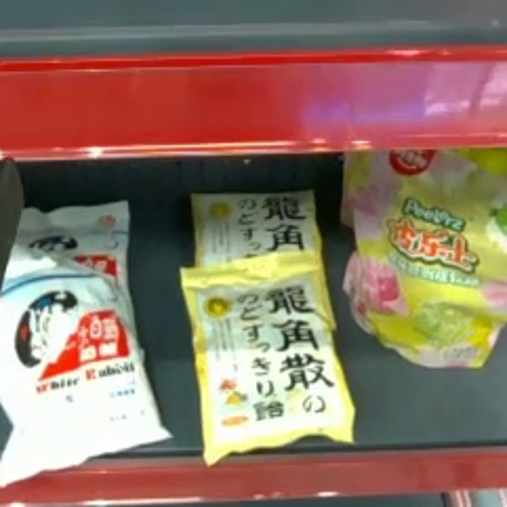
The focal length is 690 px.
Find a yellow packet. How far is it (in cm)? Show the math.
Location: (276, 402)
Edges: (196, 366), (333, 344)
Span in pixels = sqrt((333 - 196)^2 + (366 - 344)^2) = 139 px
Actual span: about 11.7 cm
Distance = focal length * actual span / span in pixels = 690 * 11.7 / 139 = 58.1 cm
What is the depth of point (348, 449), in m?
0.550
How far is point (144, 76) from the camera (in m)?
0.258
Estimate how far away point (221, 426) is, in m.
0.542
